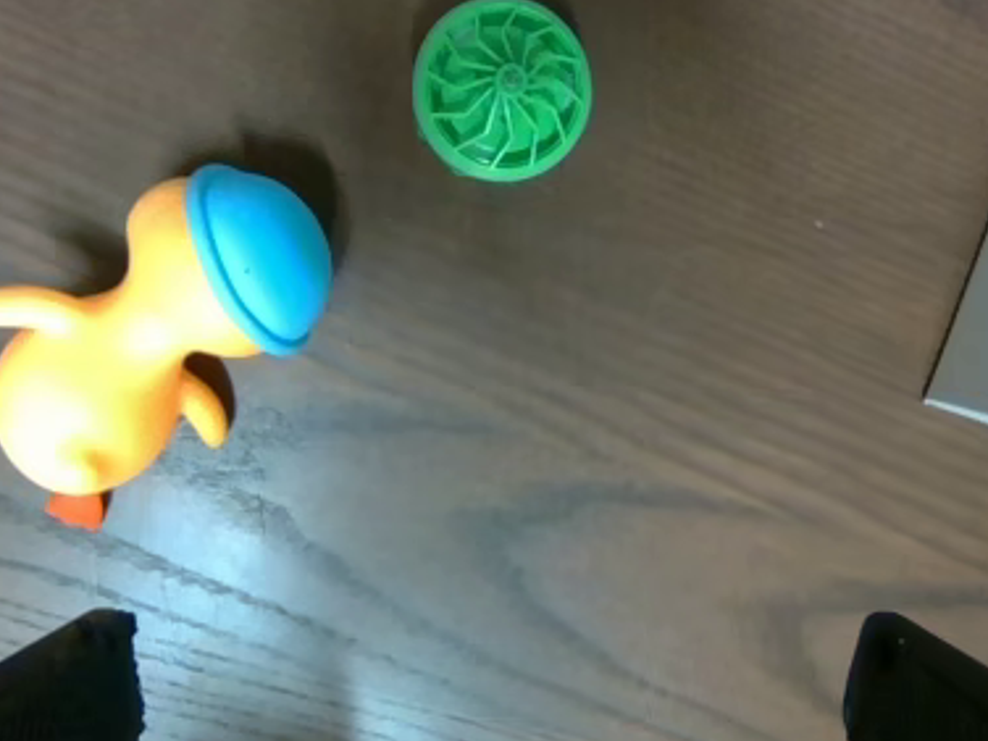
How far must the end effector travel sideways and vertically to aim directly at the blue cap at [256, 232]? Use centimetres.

left 5.6 cm; up 0.5 cm

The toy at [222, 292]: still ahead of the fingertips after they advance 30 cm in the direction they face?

no

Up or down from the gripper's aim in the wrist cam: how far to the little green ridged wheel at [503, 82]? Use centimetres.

up 3.6 cm

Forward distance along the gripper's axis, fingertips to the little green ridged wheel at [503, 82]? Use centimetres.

approx. 17.7 cm

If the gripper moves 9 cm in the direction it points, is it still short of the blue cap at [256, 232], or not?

yes

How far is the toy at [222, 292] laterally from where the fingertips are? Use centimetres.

left 6.4 cm

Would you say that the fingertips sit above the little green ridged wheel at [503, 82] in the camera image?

no

